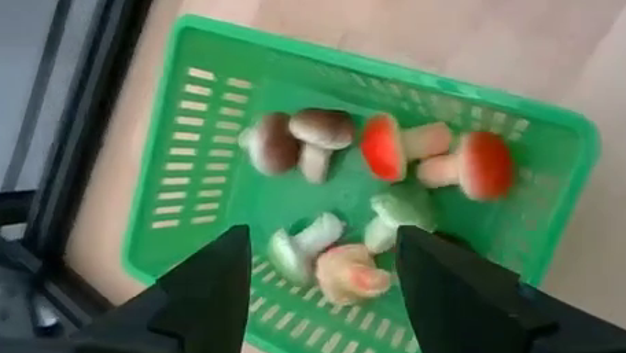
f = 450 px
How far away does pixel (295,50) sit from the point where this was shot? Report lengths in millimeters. 154 mm.
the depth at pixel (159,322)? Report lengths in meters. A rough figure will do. 0.06 m.
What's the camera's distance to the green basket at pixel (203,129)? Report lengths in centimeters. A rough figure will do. 20 cm.
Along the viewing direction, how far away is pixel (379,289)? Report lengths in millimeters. 182 mm.
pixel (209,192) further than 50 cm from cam Nope.
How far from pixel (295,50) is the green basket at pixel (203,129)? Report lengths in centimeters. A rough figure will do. 7 cm.
